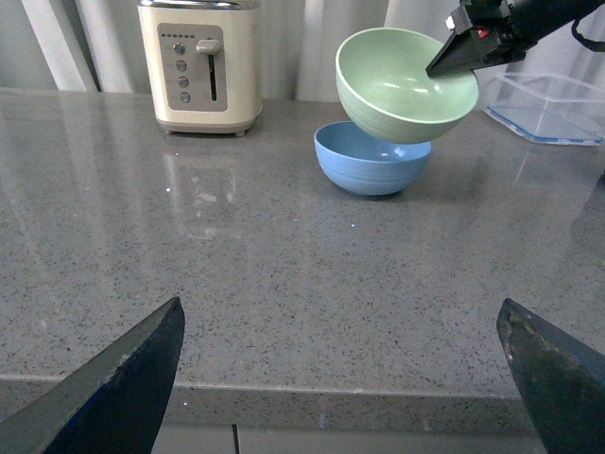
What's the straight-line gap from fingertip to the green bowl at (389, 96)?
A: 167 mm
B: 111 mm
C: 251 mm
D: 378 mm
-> D
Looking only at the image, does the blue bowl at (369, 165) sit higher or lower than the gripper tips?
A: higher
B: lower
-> A
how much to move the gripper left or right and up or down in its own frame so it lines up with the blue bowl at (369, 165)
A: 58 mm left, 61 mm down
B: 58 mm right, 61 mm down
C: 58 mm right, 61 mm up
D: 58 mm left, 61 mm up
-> B
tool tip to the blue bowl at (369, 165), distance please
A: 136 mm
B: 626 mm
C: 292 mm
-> C
